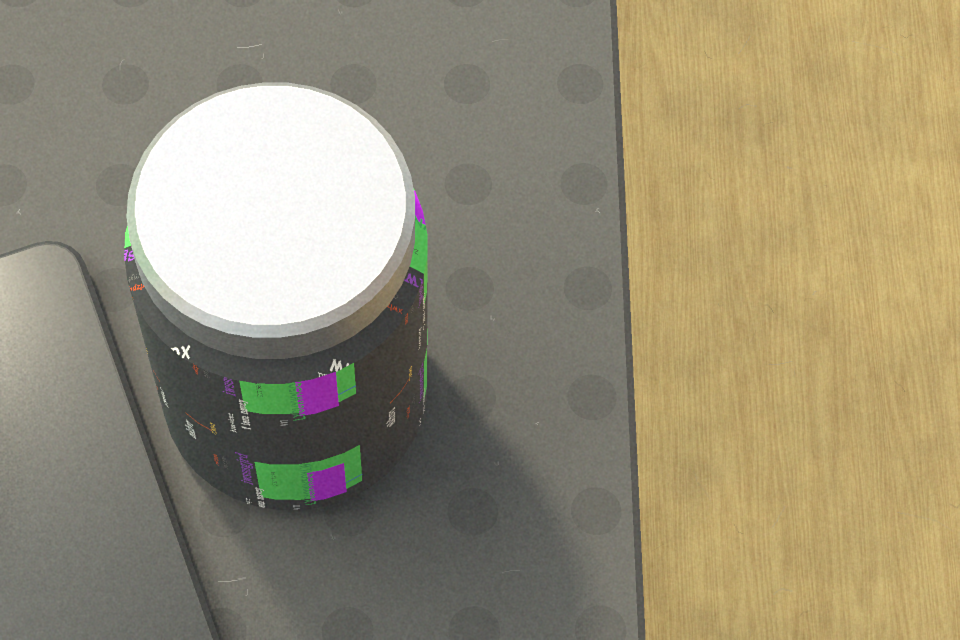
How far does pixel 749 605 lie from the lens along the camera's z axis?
1.488 meters

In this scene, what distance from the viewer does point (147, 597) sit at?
21.49 inches

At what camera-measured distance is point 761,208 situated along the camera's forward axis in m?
1.610

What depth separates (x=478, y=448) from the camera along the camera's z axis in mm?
572

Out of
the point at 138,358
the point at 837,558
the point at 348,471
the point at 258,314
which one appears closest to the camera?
the point at 258,314

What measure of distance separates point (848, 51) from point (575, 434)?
1140 mm

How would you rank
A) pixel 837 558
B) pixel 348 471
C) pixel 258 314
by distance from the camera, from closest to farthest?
pixel 258 314 → pixel 348 471 → pixel 837 558

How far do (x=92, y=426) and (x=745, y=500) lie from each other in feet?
3.271

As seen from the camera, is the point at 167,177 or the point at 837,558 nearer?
the point at 167,177

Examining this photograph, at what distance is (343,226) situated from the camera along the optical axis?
48.1 centimetres

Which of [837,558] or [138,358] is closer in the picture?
[138,358]

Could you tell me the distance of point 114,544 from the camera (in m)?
0.551

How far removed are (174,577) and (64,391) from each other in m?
0.056

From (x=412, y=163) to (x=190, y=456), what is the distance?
10.5 cm

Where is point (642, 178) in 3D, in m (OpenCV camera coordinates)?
(0.115, -0.100, 1.618)

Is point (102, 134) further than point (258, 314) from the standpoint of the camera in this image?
Yes

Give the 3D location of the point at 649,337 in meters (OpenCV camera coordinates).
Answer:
(0.116, 0.012, 1.567)

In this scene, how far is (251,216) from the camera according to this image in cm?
48.1

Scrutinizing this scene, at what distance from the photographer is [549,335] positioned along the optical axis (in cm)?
58.6

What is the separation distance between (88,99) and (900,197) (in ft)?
3.549

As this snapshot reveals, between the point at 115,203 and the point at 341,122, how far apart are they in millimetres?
127

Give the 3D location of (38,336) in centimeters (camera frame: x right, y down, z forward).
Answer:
(-11.0, 0.4, 57.4)

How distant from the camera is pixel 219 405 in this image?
1.654ft
